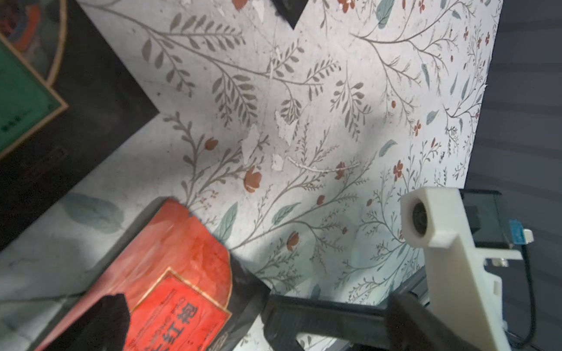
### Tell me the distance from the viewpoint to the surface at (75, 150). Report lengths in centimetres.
8.4 centimetres

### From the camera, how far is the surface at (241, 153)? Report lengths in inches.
5.5 inches

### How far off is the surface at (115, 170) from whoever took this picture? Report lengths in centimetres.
9.9 centimetres

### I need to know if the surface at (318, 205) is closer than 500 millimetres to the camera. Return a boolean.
true

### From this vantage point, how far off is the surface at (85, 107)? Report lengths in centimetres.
8.2 centimetres

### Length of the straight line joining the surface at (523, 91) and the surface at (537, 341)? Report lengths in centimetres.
35.6 centimetres

